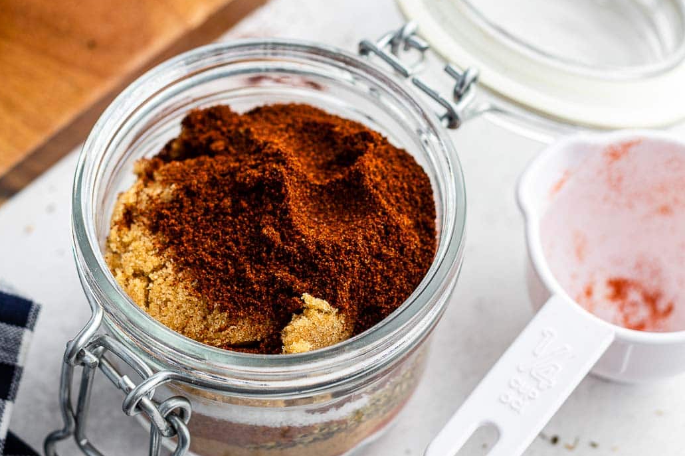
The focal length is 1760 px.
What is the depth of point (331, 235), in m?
0.42
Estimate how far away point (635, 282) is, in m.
0.47
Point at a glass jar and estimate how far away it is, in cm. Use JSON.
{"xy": [226, 381], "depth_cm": 40.1}
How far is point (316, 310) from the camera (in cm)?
40.9
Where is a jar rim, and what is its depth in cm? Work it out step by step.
Pixel: (266, 365)
Edges: (76, 171), (452, 286)
Size in pixels = sqrt((452 - 76)^2 + (286 - 171)^2) = 393 px
True size: about 9.2 cm
Depth = focal length * true size / size in pixels = 1760 * 9.2 / 393 = 41.2 cm
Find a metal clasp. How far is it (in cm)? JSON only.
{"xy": [134, 403], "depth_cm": 40.0}
